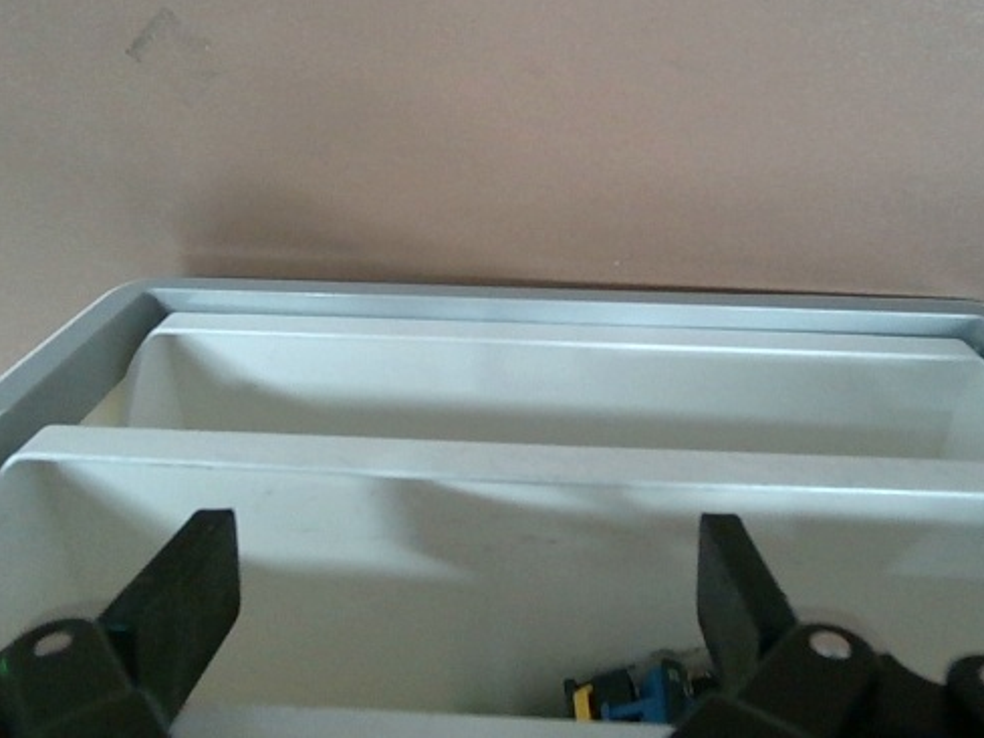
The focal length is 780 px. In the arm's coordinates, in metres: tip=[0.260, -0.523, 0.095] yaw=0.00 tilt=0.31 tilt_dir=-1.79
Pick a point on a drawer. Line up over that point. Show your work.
Drawer: pixel (553, 547)
Going straight down, the gripper lands at: (475, 520)
Gap right in the picture ~ 0.017 m
Gap up in the picture ~ -0.008 m
Picture right, in the arm's axes = (cos(yaw), sin(yaw)) = (cos(0.00), sin(0.00)) = (1.000, 0.000)
Picture up, in the arm's axes = (-sin(yaw), cos(yaw)) = (0.000, 1.000)
Move = gap right * picture right + gap up * picture up = 0.017 * (1.000, 0.000) + (-0.008) * (0.000, 1.000) = (0.017, -0.008) m
New position = tip + move = (0.260, -0.523) + (0.017, -0.008) = (0.277, -0.531) m
Length of the move = sqrt(0.017**2 + (-0.008)**2) = 0.019 m
Lined up before the move (within 0.02 m)? 0.019 < 0.02, so yes
